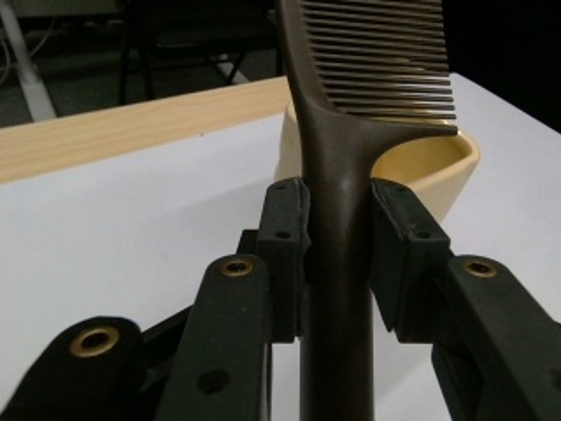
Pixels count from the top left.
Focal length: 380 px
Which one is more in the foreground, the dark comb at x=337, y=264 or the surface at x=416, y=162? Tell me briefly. The closer one is the dark comb at x=337, y=264.
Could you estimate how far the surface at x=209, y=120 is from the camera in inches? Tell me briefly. It's 15.6 inches away.
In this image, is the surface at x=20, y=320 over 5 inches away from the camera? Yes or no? yes
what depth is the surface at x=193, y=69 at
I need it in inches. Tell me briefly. It's 66.4 inches away.
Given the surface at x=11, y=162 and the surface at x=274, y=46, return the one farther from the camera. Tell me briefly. The surface at x=274, y=46 is farther.
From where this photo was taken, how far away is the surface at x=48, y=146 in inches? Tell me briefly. Looks like 13.3 inches.
